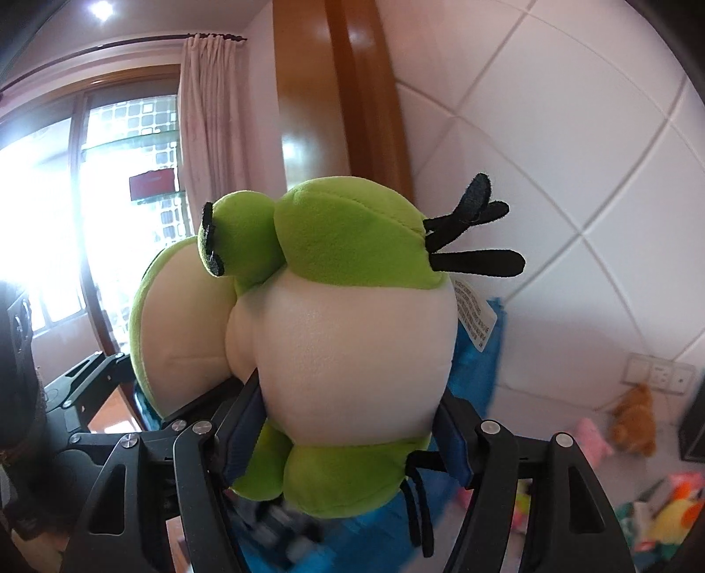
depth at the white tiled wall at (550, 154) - 0.408 metres.
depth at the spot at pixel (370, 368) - 0.086 metres.
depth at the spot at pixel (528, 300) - 0.560 metres.
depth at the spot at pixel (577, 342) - 0.476 metres.
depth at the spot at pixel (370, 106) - 0.582 metres.
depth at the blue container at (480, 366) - 0.312 metres.
